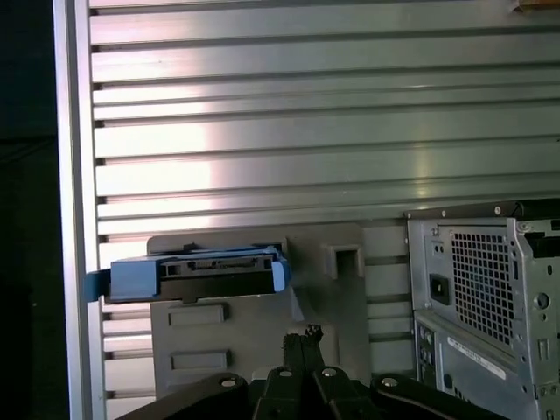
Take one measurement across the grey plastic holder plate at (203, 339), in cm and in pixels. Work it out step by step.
Real span ≈ 21.5 cm
Edges: (152, 316), (365, 302)
Span in the image = √((365 - 152)² + (316 - 302)²) = 213 px
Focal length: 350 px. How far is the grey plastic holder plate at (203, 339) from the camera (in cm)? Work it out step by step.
Depth = focal length × real span / span in the image = 350 × 21.5 / 213 = 35.3 cm
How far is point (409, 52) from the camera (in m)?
0.364
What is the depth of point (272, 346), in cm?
34.7
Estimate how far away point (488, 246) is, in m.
0.244
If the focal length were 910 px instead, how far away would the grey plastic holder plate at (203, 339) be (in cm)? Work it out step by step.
Depth = focal length × real span / span in the image = 910 × 21.5 / 213 = 91.9 cm
